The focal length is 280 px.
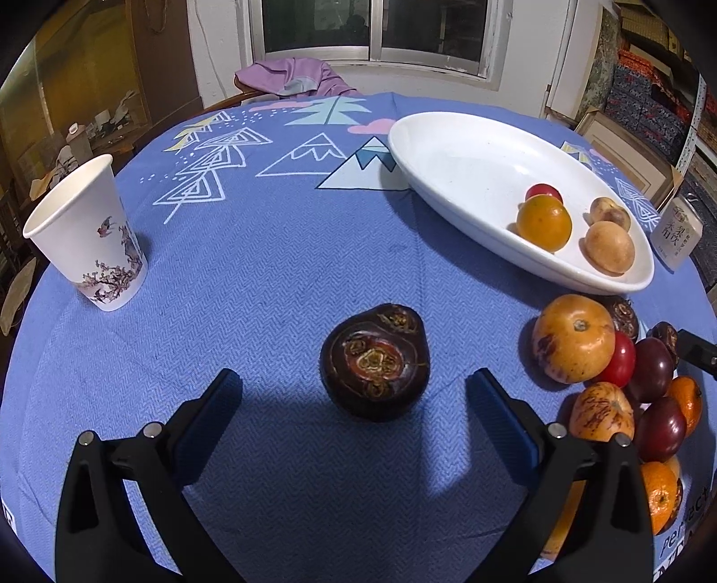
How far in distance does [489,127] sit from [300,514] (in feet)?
1.21

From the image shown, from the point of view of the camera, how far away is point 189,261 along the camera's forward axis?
155 mm

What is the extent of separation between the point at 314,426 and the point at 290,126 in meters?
0.32

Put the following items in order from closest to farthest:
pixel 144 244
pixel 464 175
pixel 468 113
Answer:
pixel 144 244 < pixel 464 175 < pixel 468 113

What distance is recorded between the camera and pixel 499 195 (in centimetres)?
19.4

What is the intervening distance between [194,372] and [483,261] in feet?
0.56

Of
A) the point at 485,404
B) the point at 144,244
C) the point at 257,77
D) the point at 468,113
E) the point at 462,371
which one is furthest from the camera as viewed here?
the point at 257,77

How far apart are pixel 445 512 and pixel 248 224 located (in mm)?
195

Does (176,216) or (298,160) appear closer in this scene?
(176,216)

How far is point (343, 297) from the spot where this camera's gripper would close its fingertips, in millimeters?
35

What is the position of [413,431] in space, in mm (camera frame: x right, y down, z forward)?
(24, 55, 100)

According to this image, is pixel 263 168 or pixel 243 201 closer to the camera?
pixel 243 201

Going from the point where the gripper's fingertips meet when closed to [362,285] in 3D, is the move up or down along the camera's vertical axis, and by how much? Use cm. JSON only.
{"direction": "up", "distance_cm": 4.0}

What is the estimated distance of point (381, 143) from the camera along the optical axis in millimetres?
246

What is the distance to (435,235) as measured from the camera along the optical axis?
0.17 meters

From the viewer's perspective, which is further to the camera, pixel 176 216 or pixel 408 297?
pixel 176 216

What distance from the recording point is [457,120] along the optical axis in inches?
9.51

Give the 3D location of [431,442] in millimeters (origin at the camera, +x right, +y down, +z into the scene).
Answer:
(31, 59, 97)

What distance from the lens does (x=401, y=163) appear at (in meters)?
0.15

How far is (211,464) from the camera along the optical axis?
0.289 feet

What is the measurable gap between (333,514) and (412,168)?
6.87 inches

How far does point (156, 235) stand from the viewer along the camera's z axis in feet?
0.56

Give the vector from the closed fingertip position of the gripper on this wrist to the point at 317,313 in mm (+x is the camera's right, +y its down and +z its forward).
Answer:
(-18, -26, 3)

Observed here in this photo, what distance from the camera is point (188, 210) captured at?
18.8 centimetres

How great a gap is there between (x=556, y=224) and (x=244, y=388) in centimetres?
18.5

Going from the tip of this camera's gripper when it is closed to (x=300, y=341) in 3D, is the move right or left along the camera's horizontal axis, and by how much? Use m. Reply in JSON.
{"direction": "left", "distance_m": 0.024}

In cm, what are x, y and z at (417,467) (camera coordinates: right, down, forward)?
(2.5, 6.7, 9.1)
